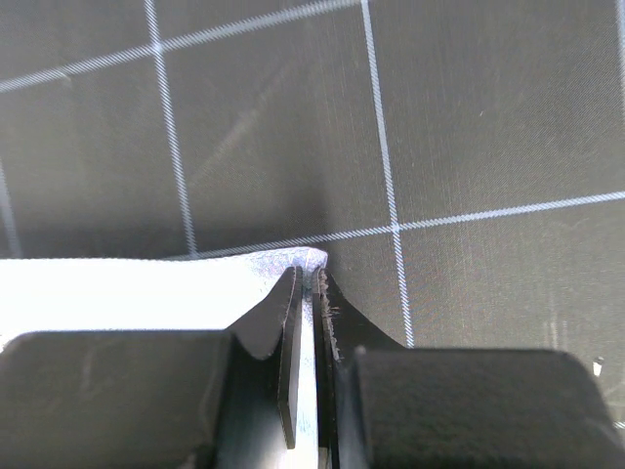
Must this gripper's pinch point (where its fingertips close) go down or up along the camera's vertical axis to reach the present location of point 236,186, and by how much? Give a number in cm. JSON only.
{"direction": "up", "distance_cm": 4.2}

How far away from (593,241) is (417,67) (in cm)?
11.1

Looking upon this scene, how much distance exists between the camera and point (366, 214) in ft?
0.602

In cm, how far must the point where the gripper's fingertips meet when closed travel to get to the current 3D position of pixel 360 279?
4.6

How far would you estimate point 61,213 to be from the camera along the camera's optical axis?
0.683ft

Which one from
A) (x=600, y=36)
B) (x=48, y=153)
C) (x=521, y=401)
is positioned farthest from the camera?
(x=48, y=153)

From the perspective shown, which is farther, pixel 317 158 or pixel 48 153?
pixel 48 153

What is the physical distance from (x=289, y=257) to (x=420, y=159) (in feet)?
0.248

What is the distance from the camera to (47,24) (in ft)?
0.643

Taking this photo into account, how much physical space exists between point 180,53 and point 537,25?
16.4 centimetres

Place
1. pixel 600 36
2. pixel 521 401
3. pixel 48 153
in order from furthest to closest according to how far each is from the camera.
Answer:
pixel 48 153 > pixel 600 36 > pixel 521 401

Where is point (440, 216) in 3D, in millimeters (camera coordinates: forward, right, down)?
(179, 59, -8)

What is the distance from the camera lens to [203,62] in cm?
18.6

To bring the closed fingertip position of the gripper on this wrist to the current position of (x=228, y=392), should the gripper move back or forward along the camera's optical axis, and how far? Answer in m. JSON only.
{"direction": "back", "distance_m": 0.107}

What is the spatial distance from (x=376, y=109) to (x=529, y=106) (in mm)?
67

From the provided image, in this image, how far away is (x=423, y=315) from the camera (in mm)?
185

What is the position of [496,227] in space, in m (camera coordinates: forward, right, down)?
(0.175, 0.084, -0.003)

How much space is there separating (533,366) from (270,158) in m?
0.167

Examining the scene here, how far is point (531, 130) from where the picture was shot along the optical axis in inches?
6.63

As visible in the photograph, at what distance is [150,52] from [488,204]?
18.0cm

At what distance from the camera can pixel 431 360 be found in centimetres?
3.3

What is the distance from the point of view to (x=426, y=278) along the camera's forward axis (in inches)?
7.20

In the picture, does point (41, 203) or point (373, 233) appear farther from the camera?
point (41, 203)

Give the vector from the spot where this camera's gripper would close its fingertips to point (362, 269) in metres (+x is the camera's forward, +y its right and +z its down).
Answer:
(0.038, 0.027, -0.001)

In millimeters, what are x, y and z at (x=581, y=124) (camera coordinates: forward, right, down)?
(165, 117, -48)

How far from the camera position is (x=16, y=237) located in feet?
0.704
